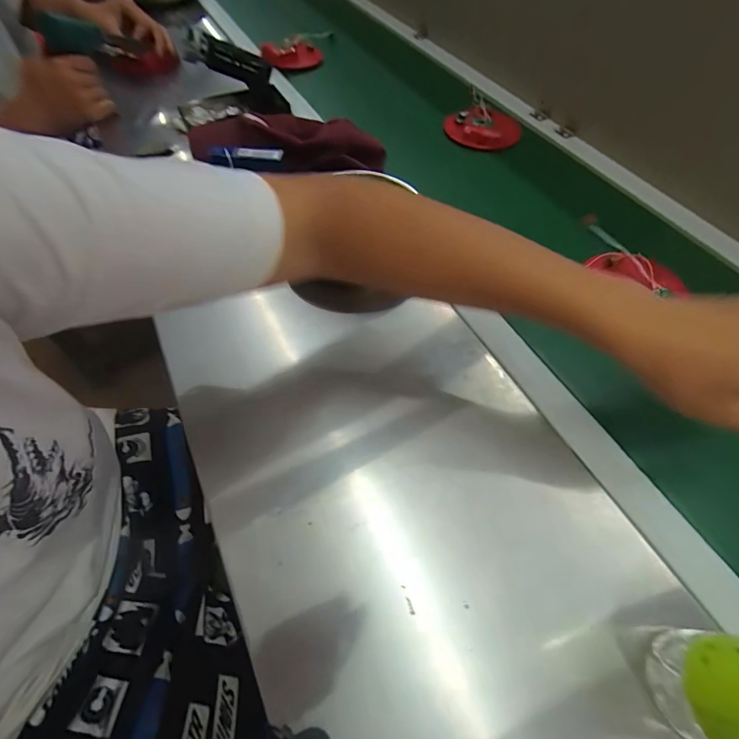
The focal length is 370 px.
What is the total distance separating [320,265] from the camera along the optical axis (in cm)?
28.8

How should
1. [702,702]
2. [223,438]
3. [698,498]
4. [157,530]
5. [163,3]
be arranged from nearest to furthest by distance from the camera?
[702,702] → [698,498] → [157,530] → [223,438] → [163,3]

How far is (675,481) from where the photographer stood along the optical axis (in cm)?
37.3

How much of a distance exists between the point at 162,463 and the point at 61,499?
0.689 feet

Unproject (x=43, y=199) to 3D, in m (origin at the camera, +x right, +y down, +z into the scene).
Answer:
(-0.144, -0.075, 0.164)

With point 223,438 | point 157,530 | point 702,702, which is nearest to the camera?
point 702,702

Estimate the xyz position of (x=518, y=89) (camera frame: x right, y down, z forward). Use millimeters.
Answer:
(336, -630, 836)

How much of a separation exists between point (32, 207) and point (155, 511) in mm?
365

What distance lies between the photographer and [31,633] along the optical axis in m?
0.266

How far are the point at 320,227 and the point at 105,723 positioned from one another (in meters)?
0.462

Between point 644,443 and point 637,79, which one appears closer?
point 644,443

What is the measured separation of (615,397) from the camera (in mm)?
389

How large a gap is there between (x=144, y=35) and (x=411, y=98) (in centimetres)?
58.4

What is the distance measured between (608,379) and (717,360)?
0.148 meters

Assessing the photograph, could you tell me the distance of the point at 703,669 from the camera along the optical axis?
0.689 ft

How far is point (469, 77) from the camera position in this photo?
0.843 metres

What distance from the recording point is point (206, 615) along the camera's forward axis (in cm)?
42.0

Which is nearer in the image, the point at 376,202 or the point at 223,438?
the point at 376,202

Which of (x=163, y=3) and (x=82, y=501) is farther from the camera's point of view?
(x=163, y=3)

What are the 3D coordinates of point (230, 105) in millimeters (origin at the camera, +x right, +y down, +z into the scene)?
(-234, -443, 623)

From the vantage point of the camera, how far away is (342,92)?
2.751 ft

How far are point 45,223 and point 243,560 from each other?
1.612 feet

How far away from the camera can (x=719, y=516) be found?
35.1 centimetres
